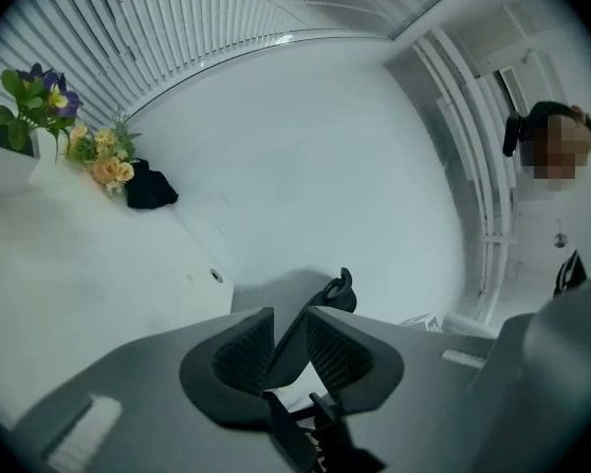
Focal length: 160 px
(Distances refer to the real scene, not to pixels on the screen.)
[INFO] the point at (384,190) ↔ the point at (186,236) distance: 1.04 meters
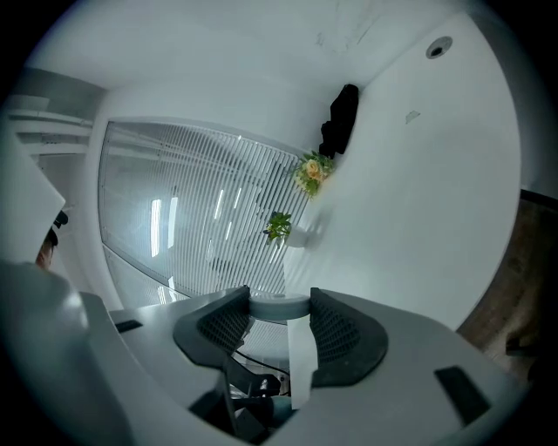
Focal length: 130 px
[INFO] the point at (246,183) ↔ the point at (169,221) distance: 0.52 meters
